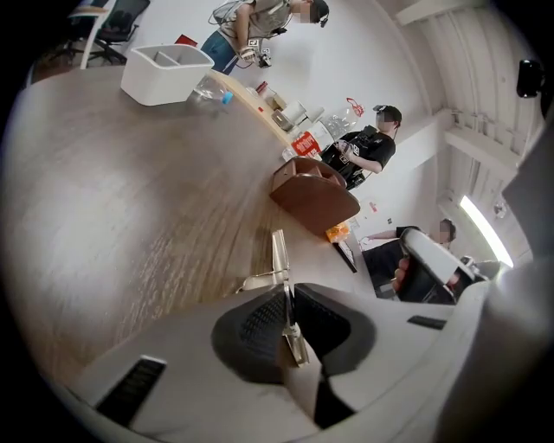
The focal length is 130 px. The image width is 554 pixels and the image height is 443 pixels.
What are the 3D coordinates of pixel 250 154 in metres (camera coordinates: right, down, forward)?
(-0.073, -0.148, 0.274)

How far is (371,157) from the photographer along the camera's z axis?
0.853 metres

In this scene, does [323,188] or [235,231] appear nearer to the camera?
[235,231]

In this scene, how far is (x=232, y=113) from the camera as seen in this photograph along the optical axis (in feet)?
1.027

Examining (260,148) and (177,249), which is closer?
(177,249)

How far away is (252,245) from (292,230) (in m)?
0.108

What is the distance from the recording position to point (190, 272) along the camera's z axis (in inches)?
3.64

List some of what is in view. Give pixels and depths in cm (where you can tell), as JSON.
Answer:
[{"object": "brown box", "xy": [313, 195], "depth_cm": 24.2}, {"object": "clip", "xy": [279, 257]}]

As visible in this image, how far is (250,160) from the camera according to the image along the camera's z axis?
25.9 centimetres

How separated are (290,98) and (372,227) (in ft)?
9.335

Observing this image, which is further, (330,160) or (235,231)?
(330,160)

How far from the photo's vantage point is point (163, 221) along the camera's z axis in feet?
0.301

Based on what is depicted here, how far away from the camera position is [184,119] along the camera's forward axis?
0.158m

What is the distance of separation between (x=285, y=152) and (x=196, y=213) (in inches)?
15.86

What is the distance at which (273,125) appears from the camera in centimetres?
64.5

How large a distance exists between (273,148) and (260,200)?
0.943 ft

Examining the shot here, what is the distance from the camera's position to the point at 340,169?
101.6 cm

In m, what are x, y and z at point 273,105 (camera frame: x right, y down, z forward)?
(-0.096, -1.115, 1.028)
